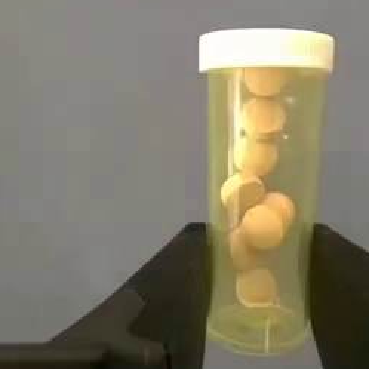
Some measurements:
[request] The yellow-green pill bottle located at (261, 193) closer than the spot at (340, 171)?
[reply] yes
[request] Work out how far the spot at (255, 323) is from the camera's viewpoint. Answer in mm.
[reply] 92 mm
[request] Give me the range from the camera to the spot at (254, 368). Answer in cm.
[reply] 15.1 cm
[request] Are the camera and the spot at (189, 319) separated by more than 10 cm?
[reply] no
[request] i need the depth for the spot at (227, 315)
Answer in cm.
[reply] 9.4 cm
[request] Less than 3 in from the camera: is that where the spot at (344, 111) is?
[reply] no
